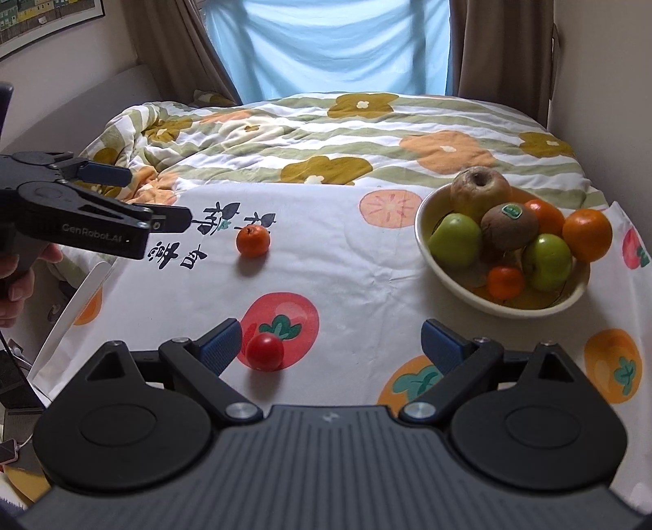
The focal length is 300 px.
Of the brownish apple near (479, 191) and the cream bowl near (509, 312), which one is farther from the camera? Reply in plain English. Of the cream bowl near (509, 312) and the brownish apple near (479, 191), the camera is farther from the brownish apple.
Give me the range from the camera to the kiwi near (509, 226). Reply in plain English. Relative to the camera, the kiwi near (509, 226) sits at a depth of 9.3in.
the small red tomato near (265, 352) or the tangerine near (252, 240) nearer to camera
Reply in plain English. Between the small red tomato near (265, 352) and the tangerine near (252, 240), the lens is nearest to the small red tomato.
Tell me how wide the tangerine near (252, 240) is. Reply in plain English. Side to side, the width of the tangerine near (252, 240) is about 1.5in.
